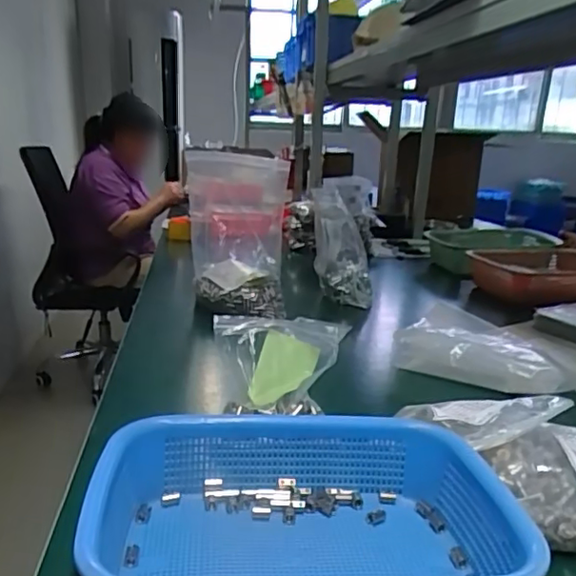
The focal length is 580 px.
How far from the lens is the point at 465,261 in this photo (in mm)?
1406

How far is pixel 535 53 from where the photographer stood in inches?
38.62

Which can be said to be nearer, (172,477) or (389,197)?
(172,477)

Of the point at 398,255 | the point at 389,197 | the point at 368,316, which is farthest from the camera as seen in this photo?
the point at 389,197

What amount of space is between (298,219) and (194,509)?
1252 mm

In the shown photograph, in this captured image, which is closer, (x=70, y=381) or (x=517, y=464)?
(x=517, y=464)

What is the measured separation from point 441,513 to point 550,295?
31.39 inches

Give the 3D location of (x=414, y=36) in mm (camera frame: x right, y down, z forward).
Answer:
(203, -397, 998)

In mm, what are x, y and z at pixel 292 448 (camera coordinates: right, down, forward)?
(4, 139, 490)

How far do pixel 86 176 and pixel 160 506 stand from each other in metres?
2.028

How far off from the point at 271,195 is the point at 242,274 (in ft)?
5.758

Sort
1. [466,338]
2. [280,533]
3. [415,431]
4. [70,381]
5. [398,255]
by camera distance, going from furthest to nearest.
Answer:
[70,381] → [398,255] → [466,338] → [415,431] → [280,533]

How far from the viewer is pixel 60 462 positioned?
2321 mm

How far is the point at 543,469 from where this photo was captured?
0.493 m

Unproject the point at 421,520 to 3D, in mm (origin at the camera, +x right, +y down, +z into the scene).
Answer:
(113, 196, 473)

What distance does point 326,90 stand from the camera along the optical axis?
1.627 meters

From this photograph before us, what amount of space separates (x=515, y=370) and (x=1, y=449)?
217.9cm

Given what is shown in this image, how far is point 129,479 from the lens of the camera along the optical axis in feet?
1.438

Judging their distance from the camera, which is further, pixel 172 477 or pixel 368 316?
pixel 368 316

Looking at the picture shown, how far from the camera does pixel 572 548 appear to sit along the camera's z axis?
1.446 ft

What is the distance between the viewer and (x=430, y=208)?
2297 mm

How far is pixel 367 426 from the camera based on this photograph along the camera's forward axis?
1.625 ft

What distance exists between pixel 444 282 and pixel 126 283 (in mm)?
1376
